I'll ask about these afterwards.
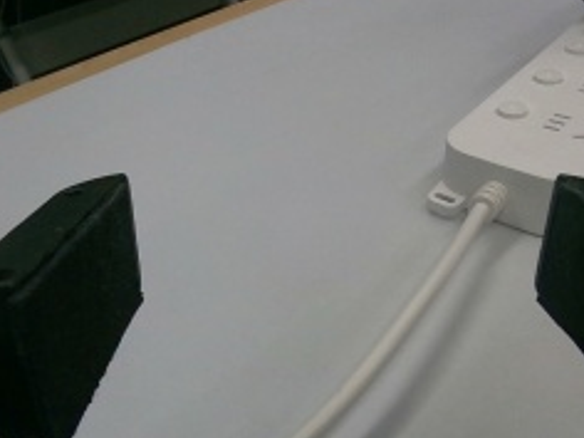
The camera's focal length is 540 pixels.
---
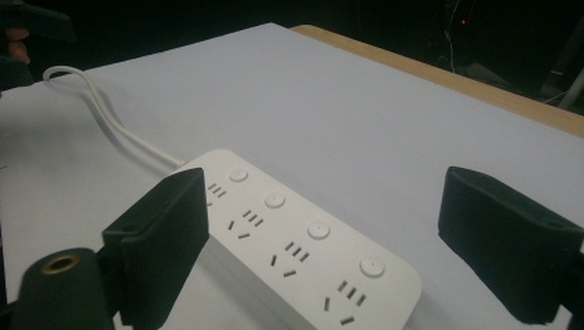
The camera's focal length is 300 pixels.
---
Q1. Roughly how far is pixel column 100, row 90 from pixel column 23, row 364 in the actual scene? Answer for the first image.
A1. My estimate is 412mm.

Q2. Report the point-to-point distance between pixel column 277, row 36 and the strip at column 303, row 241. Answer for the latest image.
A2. Approximately 506mm.

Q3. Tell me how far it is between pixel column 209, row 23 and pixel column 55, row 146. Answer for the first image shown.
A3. Around 242mm, point to point.

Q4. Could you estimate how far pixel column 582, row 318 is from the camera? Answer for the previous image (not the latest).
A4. Around 94mm.

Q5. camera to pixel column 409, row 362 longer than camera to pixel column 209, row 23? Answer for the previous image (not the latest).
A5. nope

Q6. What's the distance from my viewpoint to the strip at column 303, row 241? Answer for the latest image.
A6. Roughly 198mm.

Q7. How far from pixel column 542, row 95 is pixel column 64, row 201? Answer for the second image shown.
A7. Roughly 2040mm.

